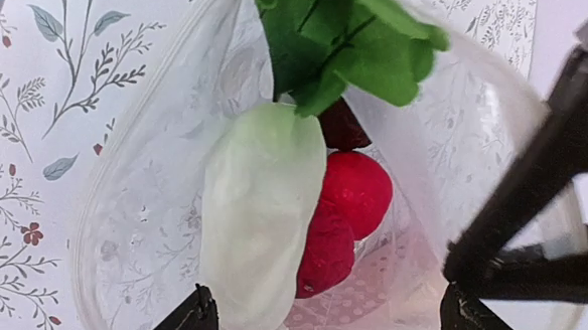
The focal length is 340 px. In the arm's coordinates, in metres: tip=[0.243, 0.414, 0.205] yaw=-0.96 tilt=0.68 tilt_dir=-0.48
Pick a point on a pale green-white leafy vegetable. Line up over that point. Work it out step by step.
Pale green-white leafy vegetable: pixel (257, 215)
Going straight down, the gripper lands at: (250, 236)
Gap right in the picture ≈ 0.004 m
Gap up in the picture ≈ 0.009 m
Picture right, in the arm's axes = (cos(yaw), sin(yaw)) = (cos(-0.96), sin(-0.96)) = (0.574, -0.819)
Picture up, in the arm's axes = (-sin(yaw), cos(yaw)) = (0.819, 0.574)
Move = gap right × picture right + gap up × picture up = 0.004 × (0.574, -0.819) + 0.009 × (0.819, 0.574) = (0.010, 0.002) m
Goal = tip + move = (0.243, 0.414) + (0.010, 0.002) = (0.253, 0.416) m
Distance to move = √(0.010² + 0.002²) = 0.010 m
Lined up before the move (within 0.02 m)? 0.010 < 0.02, so yes
